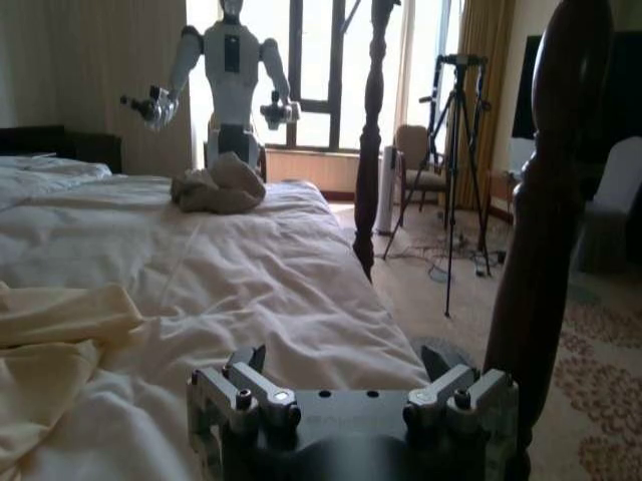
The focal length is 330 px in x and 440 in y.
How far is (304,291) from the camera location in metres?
0.651

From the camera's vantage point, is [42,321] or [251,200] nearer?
[42,321]

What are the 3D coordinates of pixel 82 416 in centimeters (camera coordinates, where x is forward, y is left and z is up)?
(36.8, 27.4, -14.5)

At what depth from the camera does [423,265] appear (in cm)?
269.7

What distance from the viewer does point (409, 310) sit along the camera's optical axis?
6.559 feet

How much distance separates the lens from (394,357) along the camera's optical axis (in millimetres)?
481

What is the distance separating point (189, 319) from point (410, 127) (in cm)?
407.5

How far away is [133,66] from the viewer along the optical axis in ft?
10.055

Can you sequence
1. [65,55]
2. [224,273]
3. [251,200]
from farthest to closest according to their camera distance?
[65,55], [251,200], [224,273]

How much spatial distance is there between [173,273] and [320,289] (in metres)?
0.307

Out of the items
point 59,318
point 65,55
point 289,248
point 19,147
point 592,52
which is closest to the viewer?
point 592,52

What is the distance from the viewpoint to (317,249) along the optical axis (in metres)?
0.834

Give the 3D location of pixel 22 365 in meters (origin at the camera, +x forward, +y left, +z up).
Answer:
(0.384, 0.357, -0.106)

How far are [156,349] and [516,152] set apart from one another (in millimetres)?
3436

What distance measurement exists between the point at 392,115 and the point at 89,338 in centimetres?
456.9

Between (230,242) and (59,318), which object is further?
(230,242)

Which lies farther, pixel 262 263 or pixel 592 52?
pixel 262 263

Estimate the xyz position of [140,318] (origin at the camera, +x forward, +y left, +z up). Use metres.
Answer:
(0.500, 0.281, -0.083)

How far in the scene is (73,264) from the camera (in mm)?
686

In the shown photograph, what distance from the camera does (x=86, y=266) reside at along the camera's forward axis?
26.88 inches

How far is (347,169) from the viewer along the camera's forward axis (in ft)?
14.865

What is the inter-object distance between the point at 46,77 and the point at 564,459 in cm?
405.5

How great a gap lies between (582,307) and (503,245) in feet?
3.626
